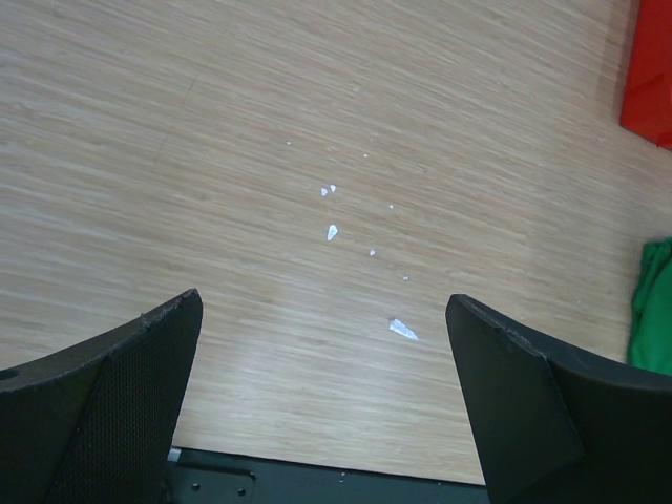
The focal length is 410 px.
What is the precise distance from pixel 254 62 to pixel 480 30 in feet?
0.901

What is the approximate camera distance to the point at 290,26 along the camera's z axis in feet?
1.373

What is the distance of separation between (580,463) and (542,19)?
59.2cm

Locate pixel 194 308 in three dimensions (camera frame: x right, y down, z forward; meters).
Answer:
(-0.050, 0.019, 0.143)

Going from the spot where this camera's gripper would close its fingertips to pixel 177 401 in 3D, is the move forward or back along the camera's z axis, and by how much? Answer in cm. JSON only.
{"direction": "back", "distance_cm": 2.1}

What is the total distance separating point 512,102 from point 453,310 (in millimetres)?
431

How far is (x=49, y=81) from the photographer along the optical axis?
1.156ft

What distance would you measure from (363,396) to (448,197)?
0.754 feet

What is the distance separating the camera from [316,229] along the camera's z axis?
0.410 metres

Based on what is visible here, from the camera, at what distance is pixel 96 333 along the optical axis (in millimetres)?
348

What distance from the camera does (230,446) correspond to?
0.371 m

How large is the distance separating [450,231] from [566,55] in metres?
0.292

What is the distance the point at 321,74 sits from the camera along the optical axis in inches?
16.70

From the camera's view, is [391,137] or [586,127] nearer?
[391,137]

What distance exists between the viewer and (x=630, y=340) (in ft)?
1.684

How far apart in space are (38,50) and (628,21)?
700 millimetres

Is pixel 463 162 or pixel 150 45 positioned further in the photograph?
pixel 463 162

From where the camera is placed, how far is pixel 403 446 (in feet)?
1.372

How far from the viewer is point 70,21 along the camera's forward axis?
1.184 ft

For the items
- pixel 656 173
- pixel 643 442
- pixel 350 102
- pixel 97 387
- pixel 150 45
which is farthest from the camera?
pixel 656 173

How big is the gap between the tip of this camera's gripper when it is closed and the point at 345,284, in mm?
265

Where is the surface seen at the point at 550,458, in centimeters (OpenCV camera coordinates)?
(4.4, 4.2, 8.4)

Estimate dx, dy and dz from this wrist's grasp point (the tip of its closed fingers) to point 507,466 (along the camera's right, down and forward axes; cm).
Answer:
(4.7, 3.6, -4.5)

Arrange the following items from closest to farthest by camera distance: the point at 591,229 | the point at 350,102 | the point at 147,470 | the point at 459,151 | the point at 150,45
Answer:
the point at 147,470 < the point at 150,45 < the point at 350,102 < the point at 459,151 < the point at 591,229

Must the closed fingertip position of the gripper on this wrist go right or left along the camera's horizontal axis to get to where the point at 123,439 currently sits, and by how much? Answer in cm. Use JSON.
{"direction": "left", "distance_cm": 4.6}

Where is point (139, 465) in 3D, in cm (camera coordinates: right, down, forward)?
(-4.9, 5.2, 10.1)

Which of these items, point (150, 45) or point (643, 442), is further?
point (150, 45)
